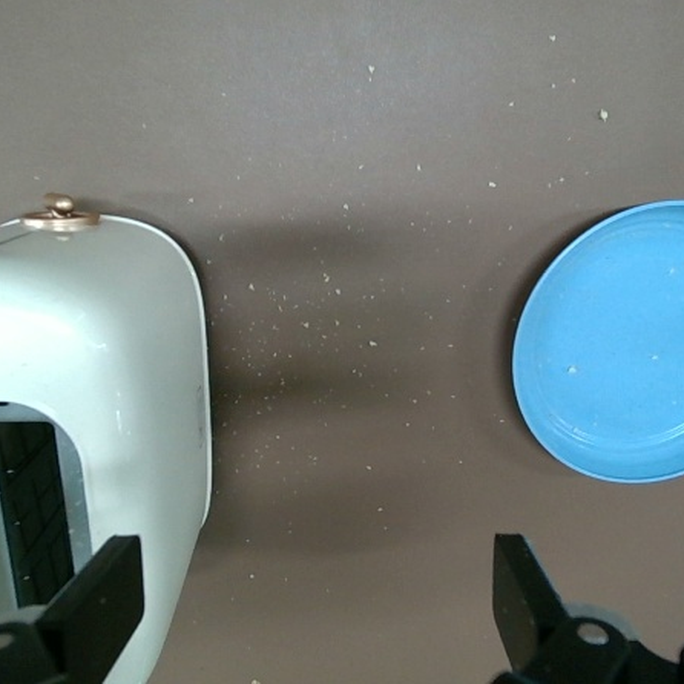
**If a spotlight crossed the photo starting at the right edge, would it light the toaster at [43, 339] before or after lighting the centre?**
after

**The toaster at [43, 339] would end up on which side, right or left, if the picture were turned through 360°?**
left

